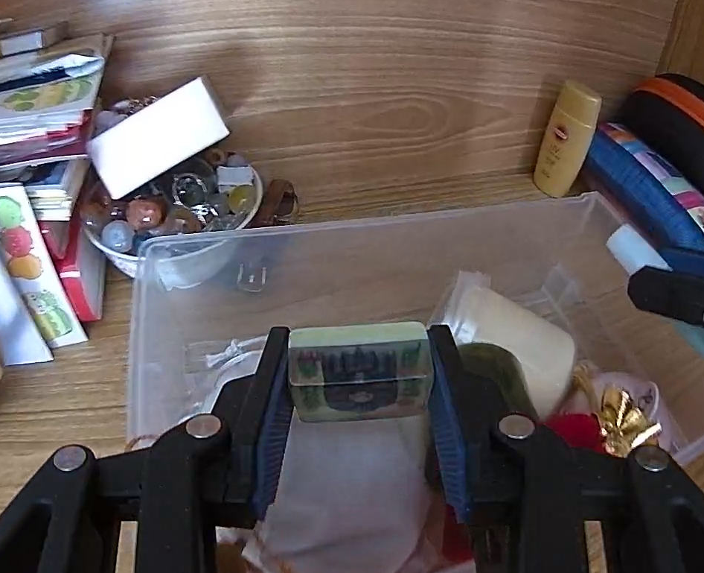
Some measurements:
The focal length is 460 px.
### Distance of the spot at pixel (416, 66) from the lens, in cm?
30.1 cm

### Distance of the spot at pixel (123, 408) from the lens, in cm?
21.1 cm

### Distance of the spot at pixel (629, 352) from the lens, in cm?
26.4 cm

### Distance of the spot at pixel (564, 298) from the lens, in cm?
28.3 cm

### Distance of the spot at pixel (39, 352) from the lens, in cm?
21.4 cm

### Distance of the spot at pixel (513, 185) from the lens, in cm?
39.0 cm

